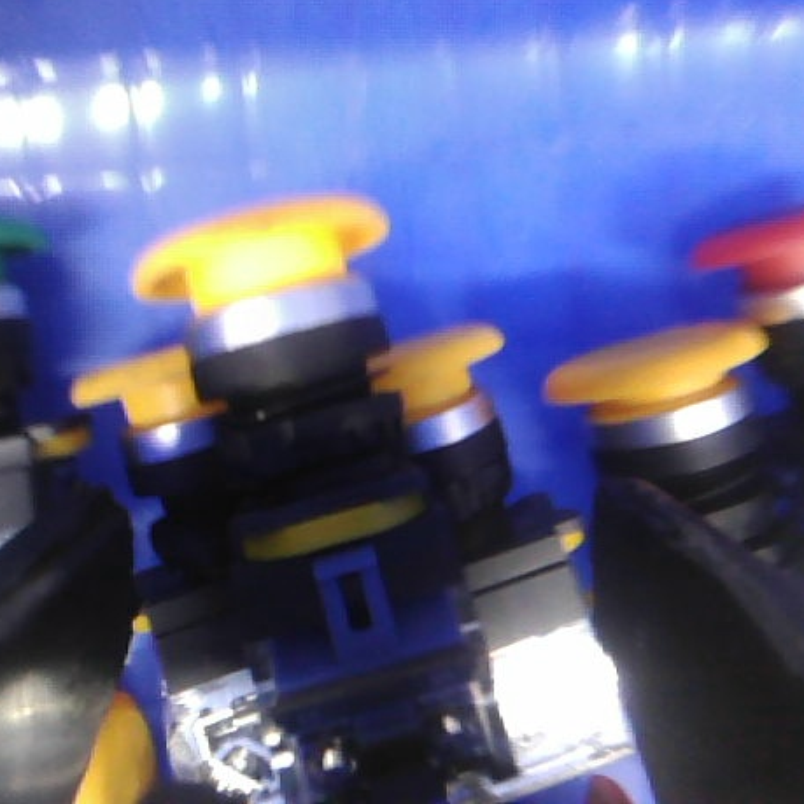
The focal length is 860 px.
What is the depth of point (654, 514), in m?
0.099
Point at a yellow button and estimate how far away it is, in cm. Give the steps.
Position in the image: (284, 244)
Endpoints: (134, 285), (386, 217)
Size in the image = √((386 - 134)² + (285 - 217)²) = 261 px
Actual size ≈ 3.7 cm
Depth = focal length · actual size / size in the image = 860 · 3.7 / 261 = 12.2 cm
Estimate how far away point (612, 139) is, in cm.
17.9
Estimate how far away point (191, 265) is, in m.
0.120
